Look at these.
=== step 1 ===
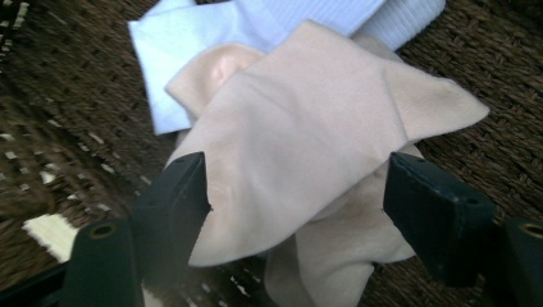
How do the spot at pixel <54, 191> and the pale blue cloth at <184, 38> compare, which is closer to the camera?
Looks like the spot at pixel <54, 191>.
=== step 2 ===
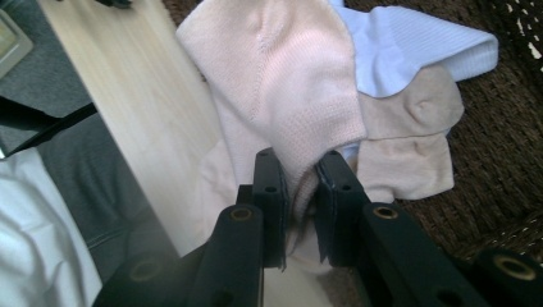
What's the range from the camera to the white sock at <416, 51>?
Around 9.8 inches.
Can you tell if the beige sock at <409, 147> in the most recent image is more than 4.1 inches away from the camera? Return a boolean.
true
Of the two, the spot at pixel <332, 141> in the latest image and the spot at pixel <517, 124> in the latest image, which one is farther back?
The spot at pixel <517, 124> in the latest image sits farther back.
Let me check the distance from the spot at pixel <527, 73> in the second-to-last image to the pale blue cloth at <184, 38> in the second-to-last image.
I'd say 8.2 inches.
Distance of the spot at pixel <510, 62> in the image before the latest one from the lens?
It's roughly 6.4 inches from the lens.
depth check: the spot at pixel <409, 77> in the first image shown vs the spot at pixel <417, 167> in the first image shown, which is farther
The spot at pixel <409, 77> in the first image shown, it's more distant.
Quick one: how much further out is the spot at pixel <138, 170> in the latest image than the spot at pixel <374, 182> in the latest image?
3.4 inches more distance.
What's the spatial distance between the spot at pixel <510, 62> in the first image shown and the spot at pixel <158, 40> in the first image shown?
8.5 inches
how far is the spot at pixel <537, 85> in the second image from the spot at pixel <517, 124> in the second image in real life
Around 1.6 inches.
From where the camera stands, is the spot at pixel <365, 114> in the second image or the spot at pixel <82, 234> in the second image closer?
The spot at pixel <365, 114> in the second image, it seems.
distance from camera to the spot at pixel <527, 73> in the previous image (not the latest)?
About 6.4 inches from the camera.
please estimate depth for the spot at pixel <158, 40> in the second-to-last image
7.1 inches or so.
